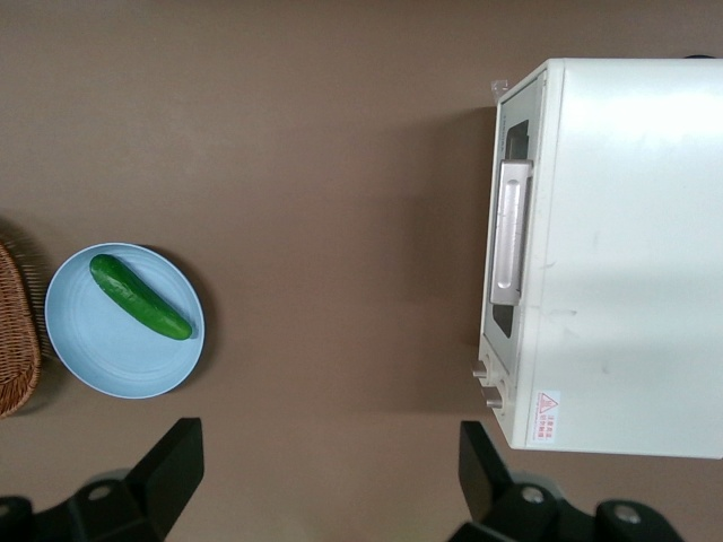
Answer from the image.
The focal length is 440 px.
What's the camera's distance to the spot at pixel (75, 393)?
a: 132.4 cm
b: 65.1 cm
b: 65.1 cm
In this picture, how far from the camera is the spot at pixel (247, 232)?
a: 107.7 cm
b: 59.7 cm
b: 59.7 cm
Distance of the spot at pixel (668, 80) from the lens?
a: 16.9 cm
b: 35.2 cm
b: 35.2 cm
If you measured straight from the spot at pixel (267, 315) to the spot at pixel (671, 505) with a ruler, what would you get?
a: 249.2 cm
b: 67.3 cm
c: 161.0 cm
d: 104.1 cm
b: 67.3 cm
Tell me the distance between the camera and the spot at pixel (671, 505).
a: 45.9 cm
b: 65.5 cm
b: 65.5 cm
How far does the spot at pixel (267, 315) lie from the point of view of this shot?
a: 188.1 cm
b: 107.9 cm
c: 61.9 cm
c: 61.9 cm
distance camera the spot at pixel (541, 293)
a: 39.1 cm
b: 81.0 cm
a: 39.1 cm
